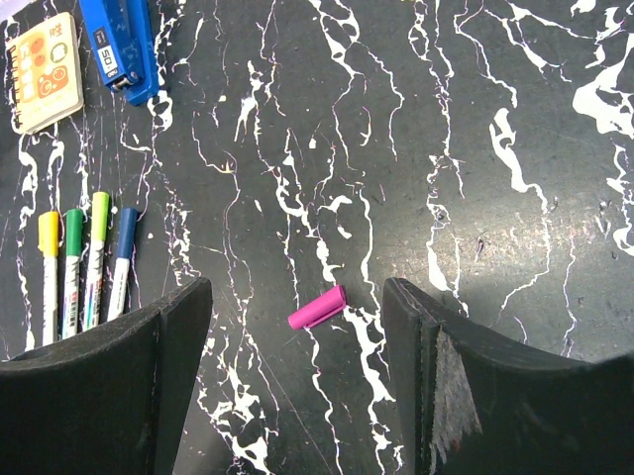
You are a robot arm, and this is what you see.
Which is more near to the fingers, the magenta-purple pen cap or the blue stapler?
Answer: The magenta-purple pen cap
How far away from the viewer does the orange notebook sit?
Answer: Approximately 377 millimeters
What lateral correction lines the TCP up with the orange notebook?
Answer: 253 millimeters left
